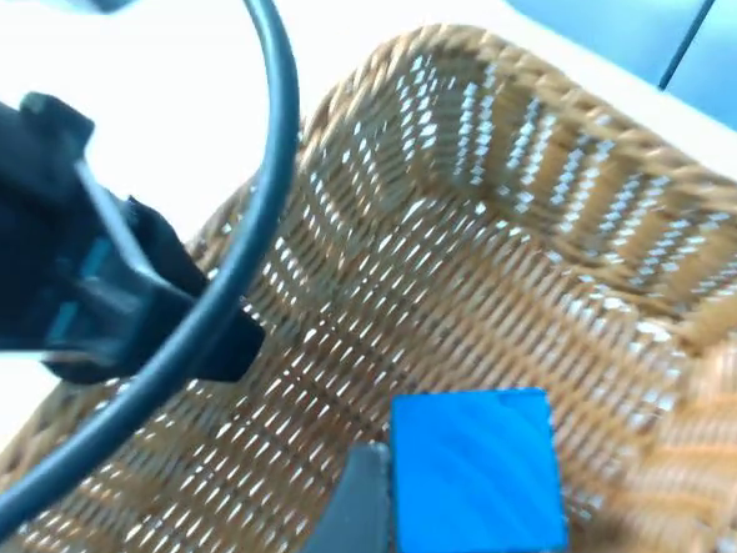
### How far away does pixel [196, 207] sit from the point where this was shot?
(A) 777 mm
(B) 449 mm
B

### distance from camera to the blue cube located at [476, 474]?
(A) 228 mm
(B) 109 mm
A

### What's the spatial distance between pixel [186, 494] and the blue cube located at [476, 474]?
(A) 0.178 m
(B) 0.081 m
A

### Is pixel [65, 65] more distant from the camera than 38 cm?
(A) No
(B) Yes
B

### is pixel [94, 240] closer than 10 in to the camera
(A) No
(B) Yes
B

